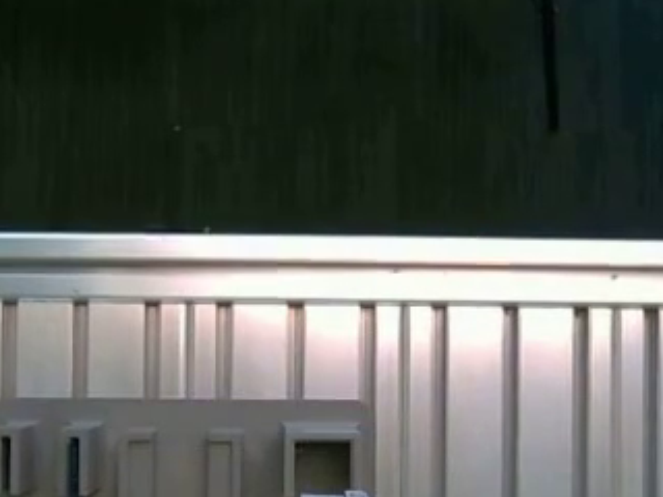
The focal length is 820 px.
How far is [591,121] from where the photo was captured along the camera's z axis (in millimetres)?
1321

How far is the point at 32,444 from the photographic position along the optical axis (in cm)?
42.3

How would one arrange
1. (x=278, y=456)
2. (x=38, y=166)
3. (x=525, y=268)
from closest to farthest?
(x=278, y=456) < (x=525, y=268) < (x=38, y=166)

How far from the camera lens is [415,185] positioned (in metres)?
1.29

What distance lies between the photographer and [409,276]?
0.46 meters

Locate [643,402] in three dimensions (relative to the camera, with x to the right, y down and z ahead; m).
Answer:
(0.174, 0.086, 0.454)

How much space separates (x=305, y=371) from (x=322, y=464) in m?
0.05

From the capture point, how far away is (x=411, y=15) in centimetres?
132.9

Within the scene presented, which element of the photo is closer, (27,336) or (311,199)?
(27,336)

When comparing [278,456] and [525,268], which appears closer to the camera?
[278,456]

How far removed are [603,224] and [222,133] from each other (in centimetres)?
60.7

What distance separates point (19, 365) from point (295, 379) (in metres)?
0.15

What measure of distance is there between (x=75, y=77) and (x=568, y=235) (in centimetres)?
80.1

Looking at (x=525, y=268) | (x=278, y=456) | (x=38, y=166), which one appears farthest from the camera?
(x=38, y=166)

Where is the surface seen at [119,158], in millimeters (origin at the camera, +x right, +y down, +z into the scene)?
(-327, -136, 1277)

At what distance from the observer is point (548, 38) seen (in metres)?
1.27

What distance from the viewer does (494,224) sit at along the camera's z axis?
128.5cm

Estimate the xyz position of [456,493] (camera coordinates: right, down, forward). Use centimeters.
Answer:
(6.9, 13.6, 44.2)

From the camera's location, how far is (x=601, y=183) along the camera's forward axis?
1.31 m

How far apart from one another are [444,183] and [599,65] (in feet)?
1.03

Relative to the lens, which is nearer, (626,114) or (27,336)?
(27,336)

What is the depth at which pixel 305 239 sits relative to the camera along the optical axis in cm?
45.6

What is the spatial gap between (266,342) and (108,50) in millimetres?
975
